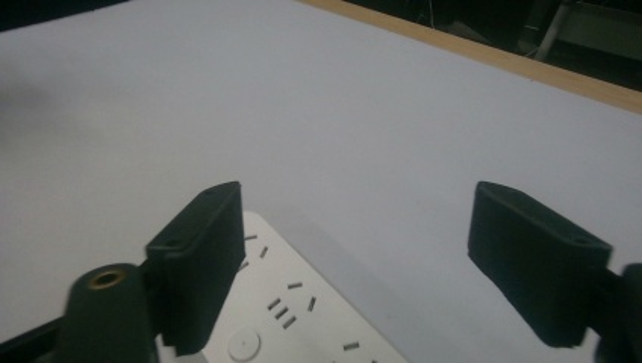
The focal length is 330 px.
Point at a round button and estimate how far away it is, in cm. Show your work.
Position in the image: (244, 344)
Endpoints: (229, 344), (259, 344)
Size in pixels = 259 - 229 = 30 px
Actual size ≈ 1.5 cm
Depth = focal length × actual size / size in pixels = 330 × 1.5 / 30 = 16.5 cm
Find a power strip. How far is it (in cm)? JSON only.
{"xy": [288, 321], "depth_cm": 16.4}
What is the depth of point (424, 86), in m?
0.364
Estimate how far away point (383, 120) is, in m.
0.323
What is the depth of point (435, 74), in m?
0.381
